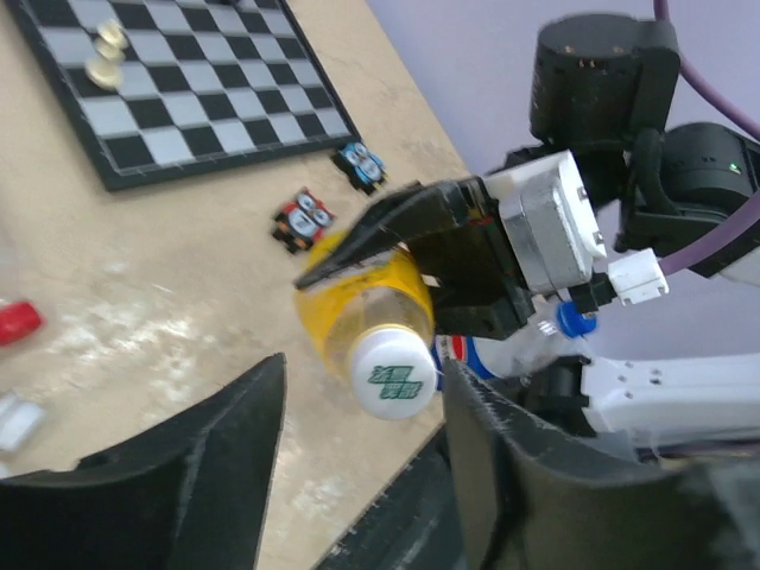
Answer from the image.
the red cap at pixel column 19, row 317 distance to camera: 0.301 meters
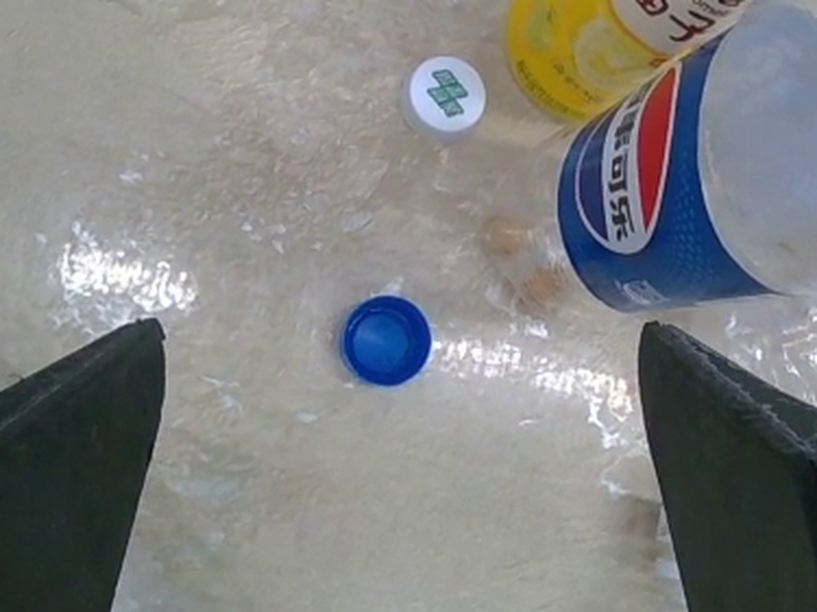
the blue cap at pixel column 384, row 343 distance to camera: 0.295 meters
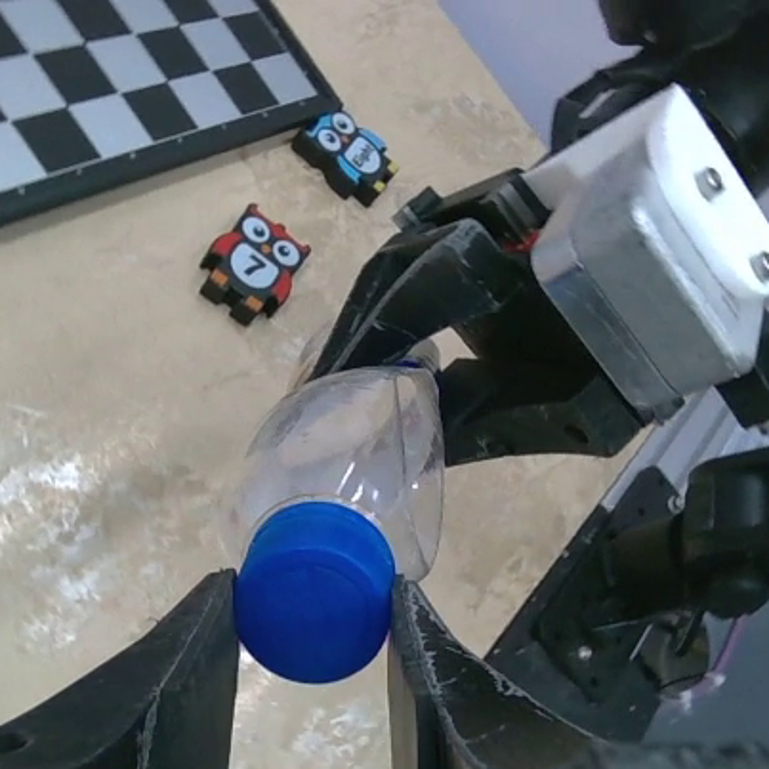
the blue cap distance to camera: 0.141 meters
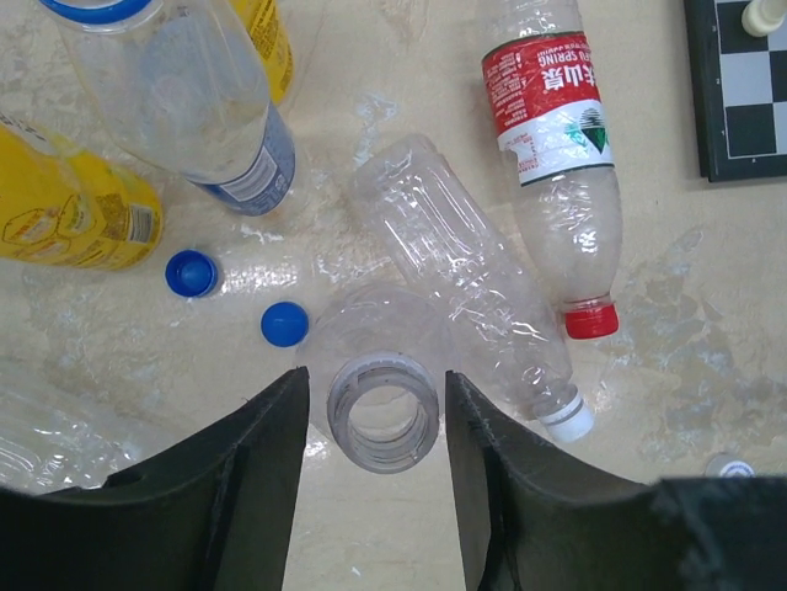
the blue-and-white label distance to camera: 0.215 meters
